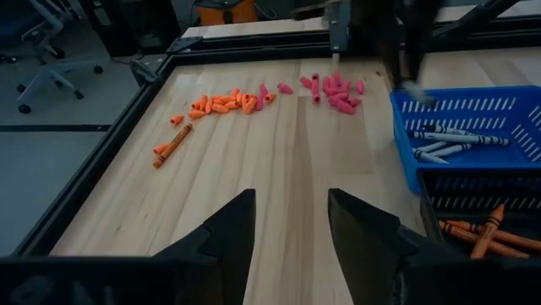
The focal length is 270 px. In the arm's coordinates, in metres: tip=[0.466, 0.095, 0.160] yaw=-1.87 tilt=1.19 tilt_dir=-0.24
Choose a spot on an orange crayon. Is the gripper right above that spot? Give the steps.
Orange crayon: pixel (465, 235)
Spot straight below the gripper: below the picture
Error right in the picture ≈ 0.137 m
Error up in the picture ≈ 0.059 m
Picture right, in the arm's axes = (cos(yaw), sin(yaw)) = (cos(-1.87), sin(-1.87)) = (-0.295, -0.956)
Picture up, in the arm's axes = (-sin(yaw), cos(yaw)) = (0.956, -0.295)
Move = error right * picture right + error up * picture up = 0.137 * (-0.295, -0.956) + 0.059 * (0.956, -0.295) = (0.016, -0.148) m
Goal = tip + move = (0.466, 0.095) + (0.016, -0.148) = (0.482, -0.053) m
Distance to move = sqrt(0.016^2 + (-0.148)^2) = 0.149 m
Lined up (within 0.02 m)? 0.149 >= 0.02, so no
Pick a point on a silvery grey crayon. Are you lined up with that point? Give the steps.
Silvery grey crayon: pixel (485, 140)
Spot straight below the gripper: below the picture
Error right in the picture ≈ 0.211 m
Error up in the picture ≈ 0.169 m
Picture right, in the arm's axes = (cos(yaw), sin(yaw)) = (cos(-1.87), sin(-1.87)) = (-0.295, -0.956)
Picture up, in the arm's axes = (-sin(yaw), cos(yaw)) = (0.956, -0.295)
Move = error right * picture right + error up * picture up = 0.211 * (-0.295, -0.956) + 0.169 * (0.956, -0.295) = (0.099, -0.252) m
Goal = tip + move = (0.466, 0.095) + (0.099, -0.252) = (0.565, -0.157) m
Distance to move = sqrt(0.099^2 + (-0.252)^2) = 0.271 m
Lined up (within 0.02 m)? 0.271 >= 0.02, so no
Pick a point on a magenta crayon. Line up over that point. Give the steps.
Magenta crayon: pixel (284, 88)
Spot straight below the gripper: below the picture
Error right in the picture ≈ -0.010 m
Error up in the picture ≈ 0.320 m
Picture right, in the arm's axes = (cos(yaw), sin(yaw)) = (cos(-1.87), sin(-1.87)) = (-0.295, -0.956)
Picture up, in the arm's axes = (-sin(yaw), cos(yaw)) = (0.956, -0.295)
Move = error right * picture right + error up * picture up = -0.010 * (-0.295, -0.956) + 0.320 * (0.956, -0.295) = (0.309, -0.085) m
Goal = tip + move = (0.466, 0.095) + (0.309, -0.085) = (0.775, 0.010) m
Distance to move = sqrt(0.309^2 + (-0.085)^2) = 0.320 m
Lined up before the move (within 0.02 m)? 0.320 >= 0.02, so no
